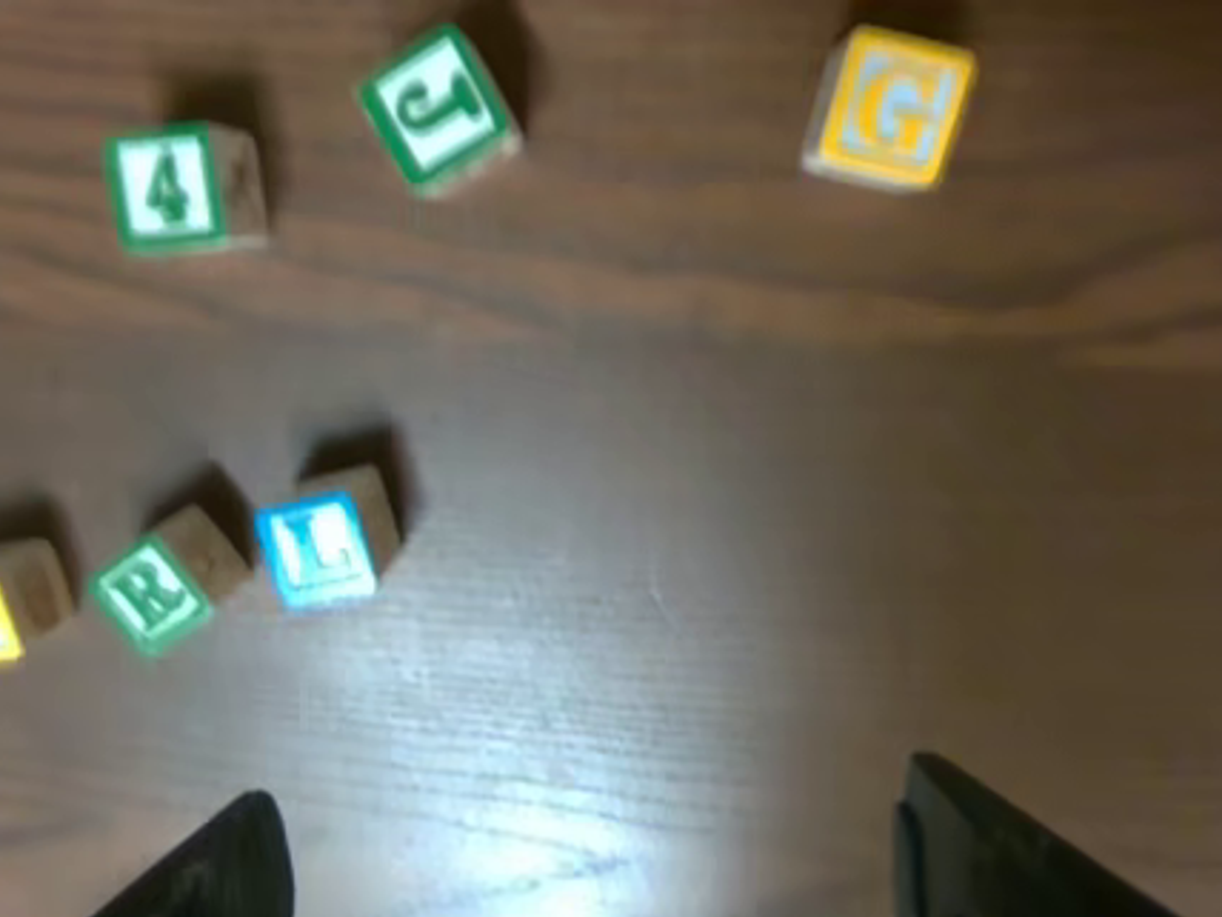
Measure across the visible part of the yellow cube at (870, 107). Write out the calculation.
Actual span: about 3.3 cm
Endpoints: (821, 95), (954, 128)
Span in the image = sqrt((954 - 821)^2 + (128 - 95)^2) = 137 px
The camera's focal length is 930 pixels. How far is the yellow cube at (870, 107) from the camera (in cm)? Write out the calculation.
Distance from the camera = focal length * actual span / span in the image = 930 * 3.3 / 137 = 22.4 cm
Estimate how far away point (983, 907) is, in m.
0.075
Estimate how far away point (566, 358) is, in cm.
27.6
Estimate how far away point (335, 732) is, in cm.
31.9
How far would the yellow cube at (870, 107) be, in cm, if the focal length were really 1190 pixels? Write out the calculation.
Distance from the camera = focal length * actual span / span in the image = 1190 * 3.3 / 137 = 28.7 cm
